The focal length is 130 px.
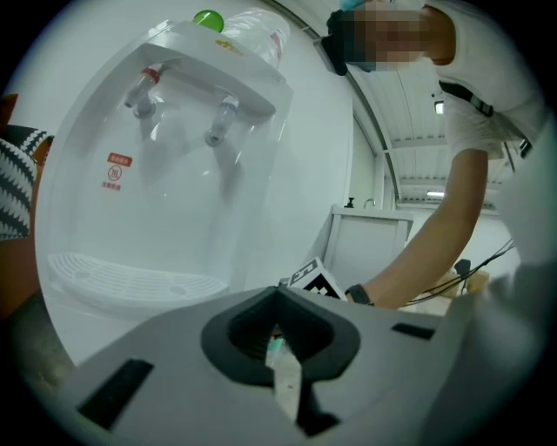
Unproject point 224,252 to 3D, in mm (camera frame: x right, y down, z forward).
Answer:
(-75, 40, 173)

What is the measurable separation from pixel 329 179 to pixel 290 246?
0.547 metres

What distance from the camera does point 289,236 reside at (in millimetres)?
653

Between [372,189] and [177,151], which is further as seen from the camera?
[372,189]

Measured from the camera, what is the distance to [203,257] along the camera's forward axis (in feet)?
0.548

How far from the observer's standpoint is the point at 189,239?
0.155 meters

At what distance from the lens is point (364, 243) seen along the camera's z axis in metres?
0.726

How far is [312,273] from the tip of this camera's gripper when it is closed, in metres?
0.065

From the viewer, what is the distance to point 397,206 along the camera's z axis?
3957 mm

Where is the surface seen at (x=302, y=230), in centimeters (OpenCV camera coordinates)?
(13.5, 3.9, 70.9)

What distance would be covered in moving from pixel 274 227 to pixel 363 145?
94.78 inches

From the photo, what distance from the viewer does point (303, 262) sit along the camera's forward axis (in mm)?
743

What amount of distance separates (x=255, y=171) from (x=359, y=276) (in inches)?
33.73

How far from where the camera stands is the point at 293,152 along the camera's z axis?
62.3 centimetres

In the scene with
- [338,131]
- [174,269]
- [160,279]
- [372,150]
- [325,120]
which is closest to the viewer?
[160,279]

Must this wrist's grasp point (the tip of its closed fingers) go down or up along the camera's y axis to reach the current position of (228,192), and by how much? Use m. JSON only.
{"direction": "up", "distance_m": 0.097}

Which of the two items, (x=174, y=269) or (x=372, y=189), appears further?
(x=372, y=189)

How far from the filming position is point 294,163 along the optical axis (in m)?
0.633

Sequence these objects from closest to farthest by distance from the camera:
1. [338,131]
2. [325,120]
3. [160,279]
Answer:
1. [160,279]
2. [325,120]
3. [338,131]

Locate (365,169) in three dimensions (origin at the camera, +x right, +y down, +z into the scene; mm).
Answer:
(1483, -917, 1896)

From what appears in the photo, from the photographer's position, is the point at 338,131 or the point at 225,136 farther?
the point at 338,131

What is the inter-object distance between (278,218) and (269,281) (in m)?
0.309

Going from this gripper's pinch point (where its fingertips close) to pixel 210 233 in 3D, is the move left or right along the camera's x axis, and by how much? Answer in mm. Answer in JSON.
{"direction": "left", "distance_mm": 102}

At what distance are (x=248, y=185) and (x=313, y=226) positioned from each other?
0.644 meters

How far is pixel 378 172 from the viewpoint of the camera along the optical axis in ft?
7.543

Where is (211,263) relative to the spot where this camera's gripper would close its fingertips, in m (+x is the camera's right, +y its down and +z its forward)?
(-0.103, 0.004, 0.061)

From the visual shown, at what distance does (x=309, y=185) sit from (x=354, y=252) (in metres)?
0.511
